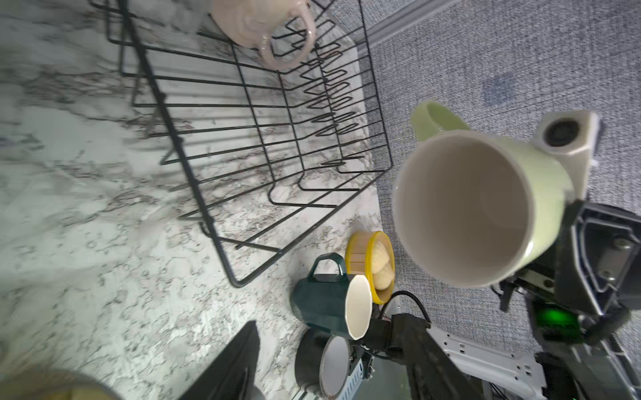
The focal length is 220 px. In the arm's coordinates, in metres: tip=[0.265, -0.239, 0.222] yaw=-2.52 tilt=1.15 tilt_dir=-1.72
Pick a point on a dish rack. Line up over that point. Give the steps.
Dish rack: pixel (328, 157)
Spot straight below the gripper: (130, 299)
Error right in the image ≈ 0.310 m
Error up in the image ≈ 0.250 m
Image right, in the arm's axes = (cos(yaw), sin(yaw)) = (cos(-2.52), sin(-2.52)) = (-0.813, -0.582)
Image up, in the arm's axes = (-sin(yaw), cos(yaw)) = (0.582, -0.813)
Move = error right × image right + error up × image up = 0.310 × (-0.813, -0.582) + 0.250 × (0.582, -0.813) = (-0.107, -0.384) m
New position = tip + move = (0.265, -0.239) + (-0.107, -0.384) = (0.158, -0.623) m
Length of the move = √((-0.107)² + (-0.384)²) = 0.399 m
Lined up before the move (within 0.02 m)? 0.399 ≥ 0.02, so no
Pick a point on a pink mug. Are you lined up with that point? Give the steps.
Pink mug: pixel (248, 20)
Spot straight below the gripper: (130, 299)
Error right in the image ≈ 0.038 m
Error up in the image ≈ 0.291 m
Image right, in the arm's axes = (cos(yaw), sin(yaw)) = (cos(-2.52), sin(-2.52)) = (-0.813, -0.582)
Image up, in the arm's axes = (-sin(yaw), cos(yaw)) = (0.582, -0.813)
Move = error right × image right + error up × image up = 0.038 × (-0.813, -0.582) + 0.291 × (0.582, -0.813) = (0.138, -0.259) m
New position = tip + move = (0.265, -0.239) + (0.138, -0.259) = (0.403, -0.498) m
Length of the move = √(0.138² + (-0.259)²) = 0.293 m
Lined up (within 0.02 m)? 0.293 ≥ 0.02, so no
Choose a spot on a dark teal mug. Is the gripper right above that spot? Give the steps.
Dark teal mug: pixel (330, 300)
Spot straight below the gripper: (130, 299)
Error right in the image ≈ 0.196 m
Error up in the image ≈ -0.017 m
Image right, in the arm's axes = (cos(yaw), sin(yaw)) = (cos(-2.52), sin(-2.52)) = (-0.813, -0.582)
Image up, in the arm's axes = (-sin(yaw), cos(yaw)) = (0.582, -0.813)
Move = error right × image right + error up × image up = 0.196 × (-0.813, -0.582) + (-0.017) × (0.582, -0.813) = (-0.169, -0.100) m
New position = tip + move = (0.265, -0.239) + (-0.169, -0.100) = (0.096, -0.339) m
Length of the move = √((-0.169)² + (-0.100)²) = 0.196 m
Lined up (within 0.02 m)? 0.196 ≥ 0.02, so no
